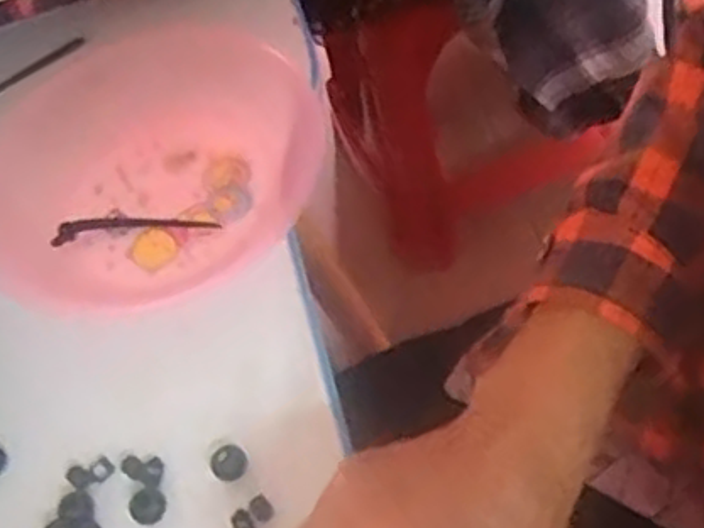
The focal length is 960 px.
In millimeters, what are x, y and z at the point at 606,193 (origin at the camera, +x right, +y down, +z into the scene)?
(108, -30, 399)

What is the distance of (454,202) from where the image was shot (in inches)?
45.49

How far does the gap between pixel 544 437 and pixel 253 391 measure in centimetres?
16.7

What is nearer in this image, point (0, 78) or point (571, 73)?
point (0, 78)

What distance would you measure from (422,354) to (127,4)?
11.95 inches

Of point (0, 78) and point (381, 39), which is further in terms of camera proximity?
point (381, 39)

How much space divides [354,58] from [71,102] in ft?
1.427

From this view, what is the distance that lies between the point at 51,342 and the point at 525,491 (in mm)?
275

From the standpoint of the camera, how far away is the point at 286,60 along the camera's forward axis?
1.927 ft

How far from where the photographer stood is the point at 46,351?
50.7 cm

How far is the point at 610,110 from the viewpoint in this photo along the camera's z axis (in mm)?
985

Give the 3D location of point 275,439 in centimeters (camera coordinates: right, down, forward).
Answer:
(-3.5, 8.1, 45.5)

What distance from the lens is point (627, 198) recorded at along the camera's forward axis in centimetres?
38.8

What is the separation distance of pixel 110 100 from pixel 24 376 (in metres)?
0.169

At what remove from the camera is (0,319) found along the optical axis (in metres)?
0.522

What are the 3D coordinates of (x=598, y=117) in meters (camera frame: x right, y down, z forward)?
(0.262, -0.155, 0.993)

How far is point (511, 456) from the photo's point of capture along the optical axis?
35.0 centimetres

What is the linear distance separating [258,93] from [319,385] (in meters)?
0.199

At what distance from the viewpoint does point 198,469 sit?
45.3 cm

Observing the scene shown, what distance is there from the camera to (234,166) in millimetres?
544
